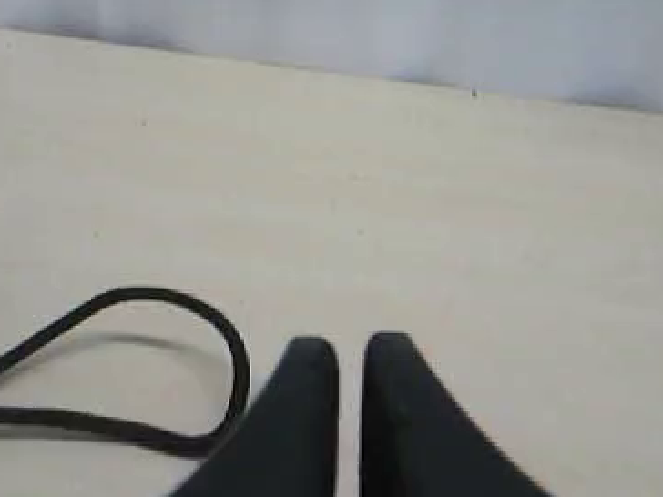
The spot at (184, 304) — depth? Use cm.
=> 41cm
Need to know how much deeper the spot at (591, 164) is than the spot at (592, 323). Use cm.
=> 15cm
What distance separates the spot at (184, 304) from the spot at (428, 252)? Use cm.
=> 15cm
How far do you reckon the spot at (591, 164) is from the spot at (376, 443)? Use cm.
=> 55cm
The spot at (428, 252) — depth? Use cm.
=> 49cm
The spot at (348, 181) — depth? Use cm.
=> 55cm
Is the spot at (376, 443) further away from the camera than the spot at (246, 84)? True or false?
=> False
